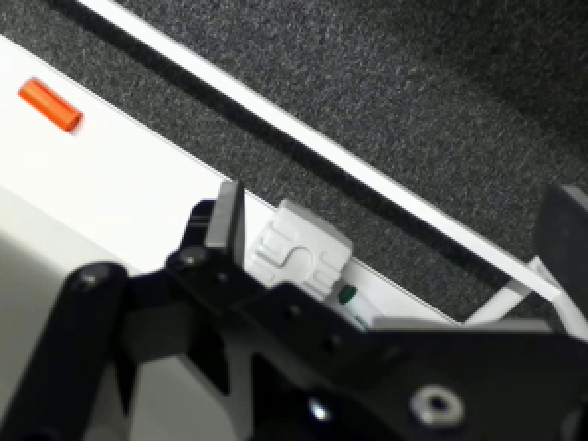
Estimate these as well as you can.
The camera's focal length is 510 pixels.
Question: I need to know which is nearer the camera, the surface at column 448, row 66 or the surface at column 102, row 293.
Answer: The surface at column 102, row 293

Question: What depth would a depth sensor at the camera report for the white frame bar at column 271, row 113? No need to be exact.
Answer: 90cm

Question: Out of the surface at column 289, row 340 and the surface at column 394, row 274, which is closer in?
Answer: The surface at column 289, row 340

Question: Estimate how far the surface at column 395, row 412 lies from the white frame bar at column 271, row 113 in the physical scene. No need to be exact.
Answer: 86cm

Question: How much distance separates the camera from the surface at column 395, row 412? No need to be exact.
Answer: 7cm

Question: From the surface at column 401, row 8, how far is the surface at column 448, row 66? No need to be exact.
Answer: 13cm

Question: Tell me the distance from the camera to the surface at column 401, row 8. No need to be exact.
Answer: 90cm

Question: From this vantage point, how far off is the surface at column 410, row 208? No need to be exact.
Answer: 95cm

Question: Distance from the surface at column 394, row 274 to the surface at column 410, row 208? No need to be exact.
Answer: 20cm

